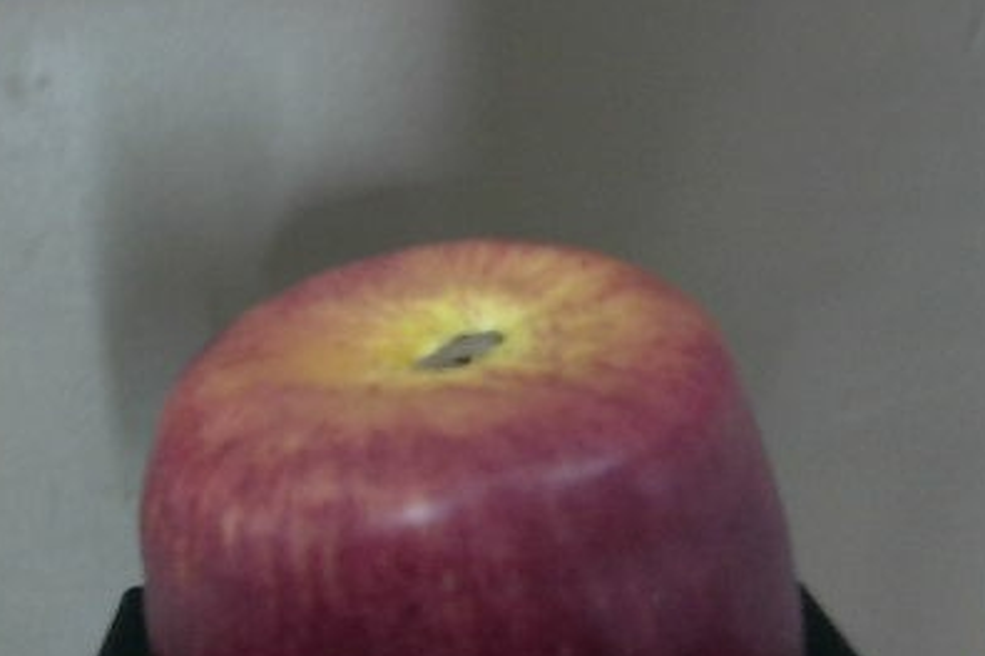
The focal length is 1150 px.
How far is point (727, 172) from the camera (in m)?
0.162
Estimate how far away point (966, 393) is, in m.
0.174
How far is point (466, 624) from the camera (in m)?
0.110
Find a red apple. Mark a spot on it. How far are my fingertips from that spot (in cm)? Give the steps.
Where the fingertips would meet: pixel (459, 629), depth ~ 16.0 cm
Red apple: pixel (466, 540), depth ~ 11.1 cm
Ahead = object depth - fingertip depth = 11.1 - 16.0 = -4.9 cm
Right of the fingertips ~ -0.3 cm
Down from the fingertips ~ -2.6 cm
Total distance = sqrt(ahead**2 + right**2 + down**2) = sqrt((-4.9)**2 + (-0.3)**2 + (-2.6)**2) = 5.6 cm
